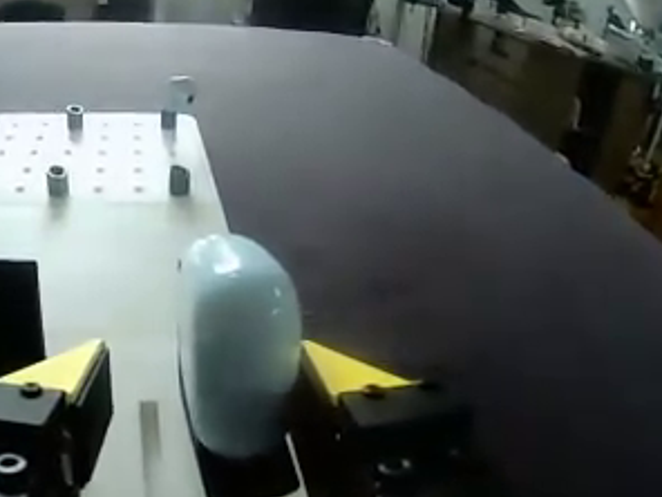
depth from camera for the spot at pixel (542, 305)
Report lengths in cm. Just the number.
22.3
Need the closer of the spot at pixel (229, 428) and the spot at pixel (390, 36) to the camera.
spot at pixel (229, 428)
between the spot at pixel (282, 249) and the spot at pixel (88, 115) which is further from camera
spot at pixel (88, 115)
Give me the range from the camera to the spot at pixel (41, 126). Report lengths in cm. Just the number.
24.6
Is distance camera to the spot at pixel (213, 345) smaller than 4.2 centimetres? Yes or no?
No
